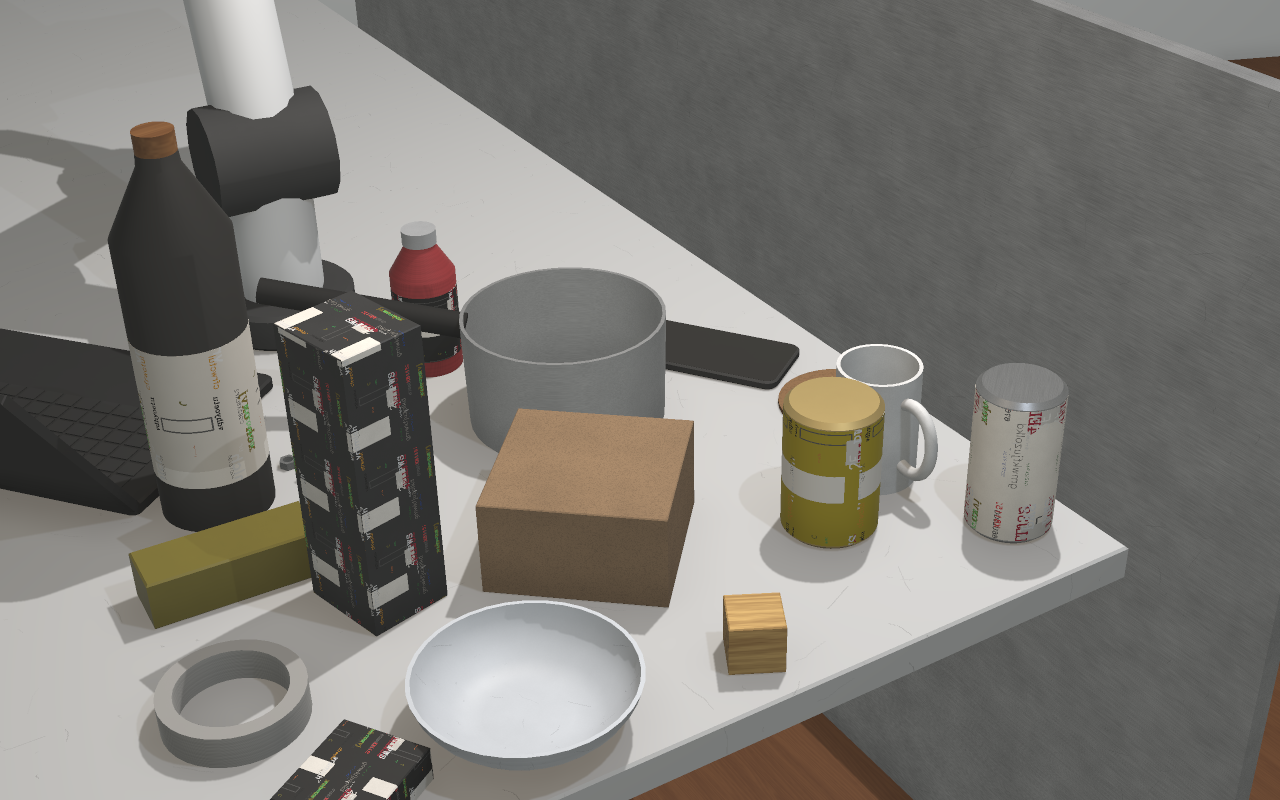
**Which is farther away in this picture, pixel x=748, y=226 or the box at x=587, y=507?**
pixel x=748, y=226

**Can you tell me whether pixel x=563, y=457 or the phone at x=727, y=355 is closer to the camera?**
pixel x=563, y=457

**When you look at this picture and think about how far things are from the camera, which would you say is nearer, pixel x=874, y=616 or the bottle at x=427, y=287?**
pixel x=874, y=616

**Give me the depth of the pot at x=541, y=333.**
about 1.48 meters

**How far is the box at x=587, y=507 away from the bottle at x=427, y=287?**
about 0.35 meters

